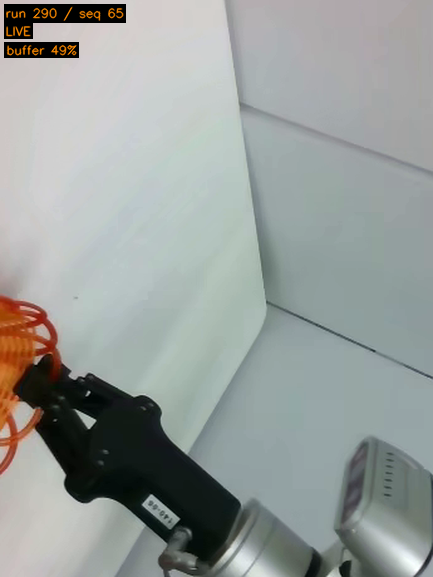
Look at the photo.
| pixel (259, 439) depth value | 0.898m |
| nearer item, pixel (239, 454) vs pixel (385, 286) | pixel (385, 286) |
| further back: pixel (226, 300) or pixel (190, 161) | pixel (226, 300) |
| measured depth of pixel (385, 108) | 0.535m |
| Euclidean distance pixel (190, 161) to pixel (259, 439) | 0.409m |
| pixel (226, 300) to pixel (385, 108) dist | 0.340m |
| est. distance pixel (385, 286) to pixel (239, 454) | 0.277m |
